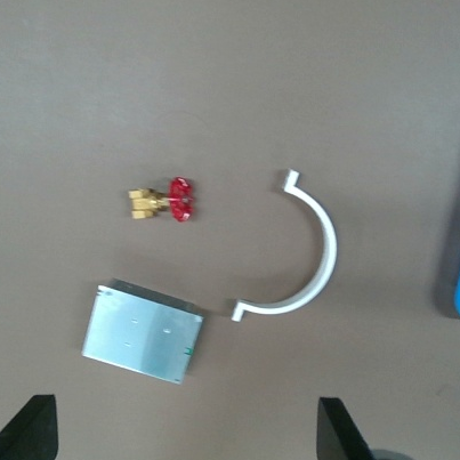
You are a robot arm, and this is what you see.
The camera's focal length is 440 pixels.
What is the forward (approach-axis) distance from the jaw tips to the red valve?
34.9 cm
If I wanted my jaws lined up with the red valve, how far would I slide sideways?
left 3.0 cm
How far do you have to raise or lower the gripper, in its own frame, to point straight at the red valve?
up 10.3 cm
